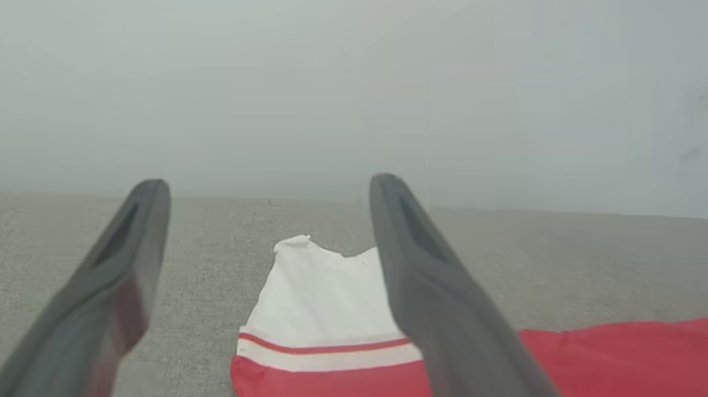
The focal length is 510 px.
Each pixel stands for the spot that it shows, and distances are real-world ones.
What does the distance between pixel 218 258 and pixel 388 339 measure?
140mm

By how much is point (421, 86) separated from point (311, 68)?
148 mm

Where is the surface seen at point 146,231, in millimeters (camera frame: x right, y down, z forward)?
(-36, 6, 86)

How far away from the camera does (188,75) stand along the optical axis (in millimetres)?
573

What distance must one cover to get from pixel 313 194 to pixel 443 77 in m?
0.230

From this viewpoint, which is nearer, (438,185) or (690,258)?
(690,258)

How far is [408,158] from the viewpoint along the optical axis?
0.703m

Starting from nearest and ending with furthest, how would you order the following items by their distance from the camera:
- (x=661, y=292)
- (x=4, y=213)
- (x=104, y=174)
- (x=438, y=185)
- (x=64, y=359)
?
1. (x=64, y=359)
2. (x=4, y=213)
3. (x=661, y=292)
4. (x=104, y=174)
5. (x=438, y=185)

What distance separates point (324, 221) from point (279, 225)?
0.043 meters

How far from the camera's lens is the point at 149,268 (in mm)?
85

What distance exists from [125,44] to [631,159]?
0.734 m

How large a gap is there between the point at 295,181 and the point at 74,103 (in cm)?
28.9

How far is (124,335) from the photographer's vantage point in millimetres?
80

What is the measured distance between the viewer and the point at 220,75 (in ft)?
1.911

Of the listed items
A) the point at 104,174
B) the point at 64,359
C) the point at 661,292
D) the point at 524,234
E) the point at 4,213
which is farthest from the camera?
the point at 104,174

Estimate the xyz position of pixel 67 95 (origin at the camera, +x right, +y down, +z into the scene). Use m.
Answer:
(-0.330, -0.119, 0.549)

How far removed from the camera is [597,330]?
38.7 cm

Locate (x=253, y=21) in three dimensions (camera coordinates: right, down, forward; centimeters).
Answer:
(-11.4, -20.5, 56.3)

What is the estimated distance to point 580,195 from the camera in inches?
32.04

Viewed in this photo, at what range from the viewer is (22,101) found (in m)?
0.540

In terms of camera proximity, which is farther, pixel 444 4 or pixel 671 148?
pixel 671 148

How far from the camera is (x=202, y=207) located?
1.494 ft
